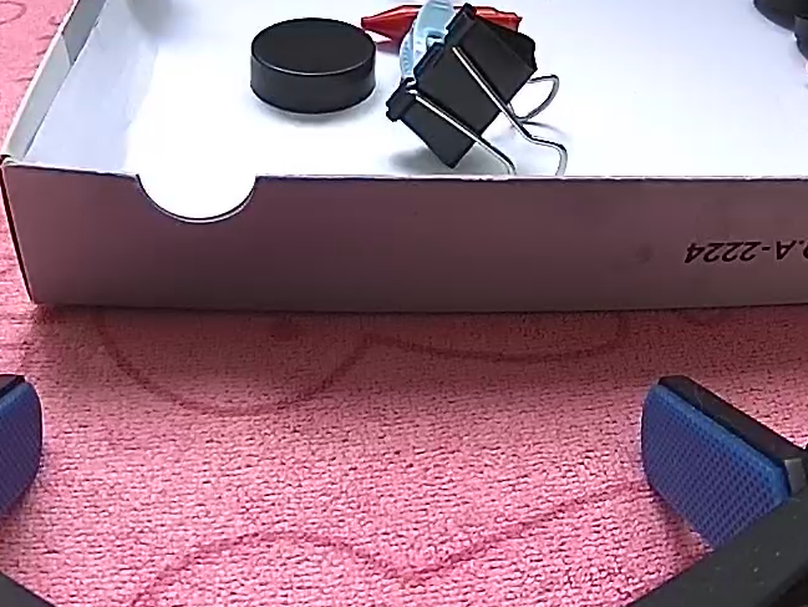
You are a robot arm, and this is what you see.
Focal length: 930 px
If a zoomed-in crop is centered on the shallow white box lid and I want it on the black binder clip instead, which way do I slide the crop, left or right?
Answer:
left
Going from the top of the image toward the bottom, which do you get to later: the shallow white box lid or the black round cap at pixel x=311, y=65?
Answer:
the shallow white box lid
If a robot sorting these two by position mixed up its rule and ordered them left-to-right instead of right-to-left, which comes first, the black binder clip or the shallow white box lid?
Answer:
the black binder clip
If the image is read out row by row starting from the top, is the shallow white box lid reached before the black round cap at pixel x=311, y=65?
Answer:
no
